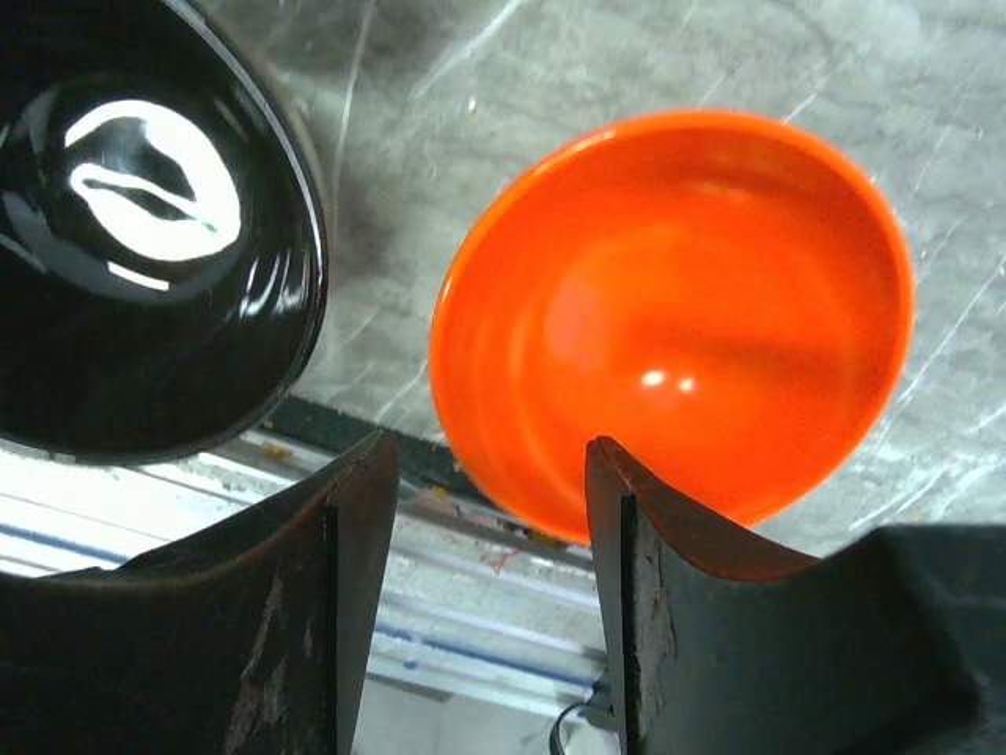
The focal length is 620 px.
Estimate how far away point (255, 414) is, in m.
0.14
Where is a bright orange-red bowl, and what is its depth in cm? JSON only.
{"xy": [686, 290], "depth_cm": 16.3}
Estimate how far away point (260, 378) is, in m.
0.15
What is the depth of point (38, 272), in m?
0.16
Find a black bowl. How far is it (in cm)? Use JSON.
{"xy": [165, 228], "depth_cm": 16.6}
